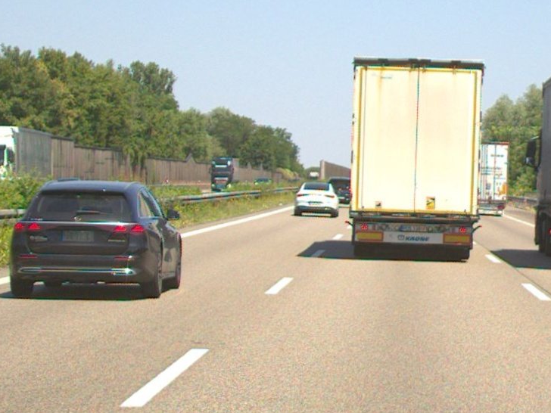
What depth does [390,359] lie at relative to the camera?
22.3m

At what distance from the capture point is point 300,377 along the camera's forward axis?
20.1 meters

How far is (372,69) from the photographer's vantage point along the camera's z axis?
1976 inches

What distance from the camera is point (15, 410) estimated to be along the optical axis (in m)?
17.3

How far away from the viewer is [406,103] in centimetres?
5032

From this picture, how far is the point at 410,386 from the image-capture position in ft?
63.6

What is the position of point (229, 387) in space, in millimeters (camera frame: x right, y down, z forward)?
(-335, 1313, 18978)

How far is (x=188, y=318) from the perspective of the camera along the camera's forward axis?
28.3m

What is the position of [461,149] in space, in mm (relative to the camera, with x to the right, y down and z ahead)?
(3608, -1104, 50259)

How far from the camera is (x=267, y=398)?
18304 millimetres

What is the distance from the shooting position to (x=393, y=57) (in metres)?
50.3

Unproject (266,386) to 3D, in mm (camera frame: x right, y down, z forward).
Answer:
(-70, 1323, 19139)
